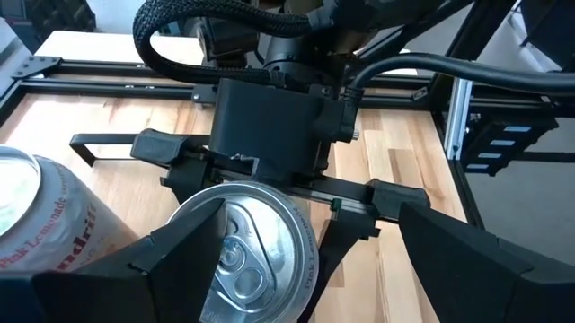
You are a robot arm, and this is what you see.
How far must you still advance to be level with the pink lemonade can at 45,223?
about 0.4 in
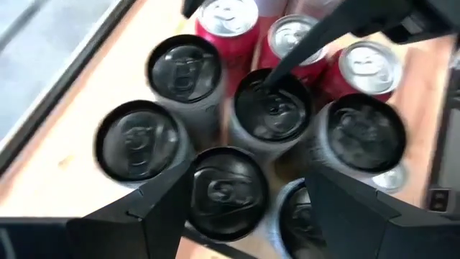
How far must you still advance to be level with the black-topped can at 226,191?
about 0.7 in
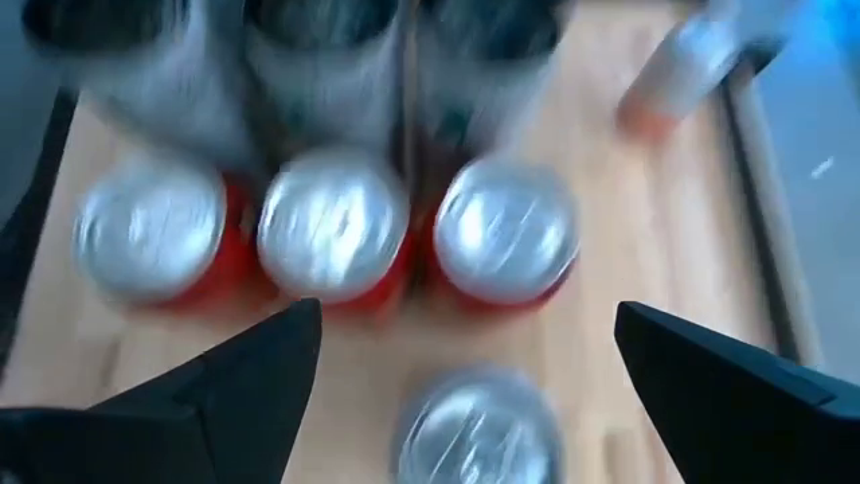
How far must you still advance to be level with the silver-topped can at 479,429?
about 0.8 in
